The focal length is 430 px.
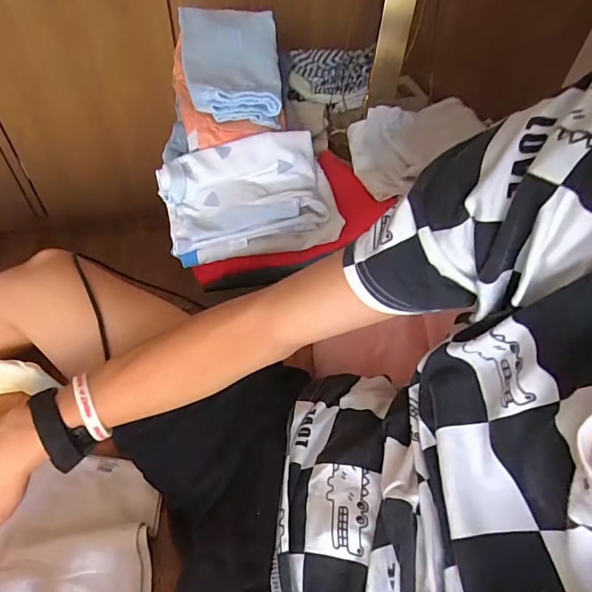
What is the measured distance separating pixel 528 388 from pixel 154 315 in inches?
14.59

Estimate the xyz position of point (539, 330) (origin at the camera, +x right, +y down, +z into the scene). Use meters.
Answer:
(0.125, 0.019, 0.243)

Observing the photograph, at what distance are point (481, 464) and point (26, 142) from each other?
63.28 inches

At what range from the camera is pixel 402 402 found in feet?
1.232

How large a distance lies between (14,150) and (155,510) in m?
1.364

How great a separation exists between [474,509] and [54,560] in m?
0.410

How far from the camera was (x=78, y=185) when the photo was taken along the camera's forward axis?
1538 millimetres

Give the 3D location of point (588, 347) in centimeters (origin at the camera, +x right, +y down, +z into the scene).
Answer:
(13.4, 2.5, 21.9)

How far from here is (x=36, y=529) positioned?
1.369 ft

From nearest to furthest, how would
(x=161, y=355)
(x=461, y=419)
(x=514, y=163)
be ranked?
(x=514, y=163)
(x=461, y=419)
(x=161, y=355)

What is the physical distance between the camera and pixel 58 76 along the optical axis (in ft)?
3.993

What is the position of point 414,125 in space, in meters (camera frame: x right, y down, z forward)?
(0.178, -0.265, 0.706)

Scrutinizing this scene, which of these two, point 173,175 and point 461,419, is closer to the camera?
point 461,419

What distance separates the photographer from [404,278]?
30.8 cm

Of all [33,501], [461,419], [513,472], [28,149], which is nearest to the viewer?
[513,472]

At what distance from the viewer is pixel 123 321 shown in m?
0.460

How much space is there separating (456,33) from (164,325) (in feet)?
2.630

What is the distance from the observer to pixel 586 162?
8.72 inches

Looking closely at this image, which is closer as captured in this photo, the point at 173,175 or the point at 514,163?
the point at 514,163

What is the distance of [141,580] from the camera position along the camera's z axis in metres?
0.403

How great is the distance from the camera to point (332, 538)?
30.2cm

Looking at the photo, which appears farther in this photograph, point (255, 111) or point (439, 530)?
point (255, 111)

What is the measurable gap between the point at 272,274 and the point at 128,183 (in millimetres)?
1169
